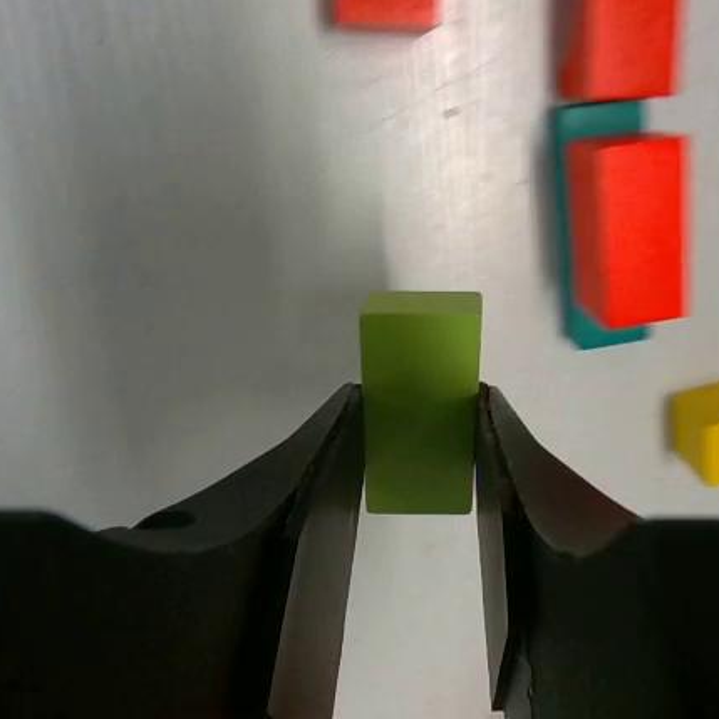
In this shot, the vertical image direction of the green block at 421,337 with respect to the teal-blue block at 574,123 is down.
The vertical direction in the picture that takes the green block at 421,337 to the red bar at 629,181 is up.
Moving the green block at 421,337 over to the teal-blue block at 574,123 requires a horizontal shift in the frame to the right.
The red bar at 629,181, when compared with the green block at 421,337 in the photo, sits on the right.
